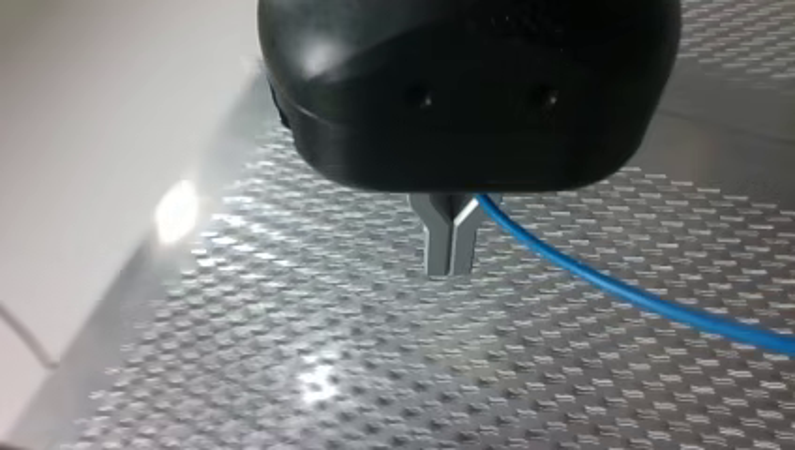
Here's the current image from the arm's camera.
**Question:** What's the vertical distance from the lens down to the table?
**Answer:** Roughly 15.5 inches.

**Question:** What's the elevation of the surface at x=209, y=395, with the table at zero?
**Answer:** Roughly 0.0 inches.

